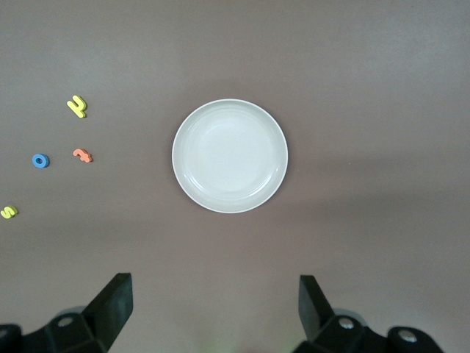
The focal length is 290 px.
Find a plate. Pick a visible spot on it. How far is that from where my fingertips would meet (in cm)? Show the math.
Where the fingertips would meet: at (218, 281), depth ≈ 16.4 cm
Plate: at (229, 156), depth ≈ 50.6 cm
Ahead = object depth - fingertip depth = 50.6 - 16.4 = 34.2 cm
Right of the fingertips ≈ -0.2 cm
Down from the fingertips ≈ -9.8 cm
Straight-line distance = √(ahead² + right² + down²) = √(34.2² + (-0.2)² + (-9.8)²) = 35.6 cm
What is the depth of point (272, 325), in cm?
59.8
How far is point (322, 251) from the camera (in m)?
0.554
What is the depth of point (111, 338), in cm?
12.7
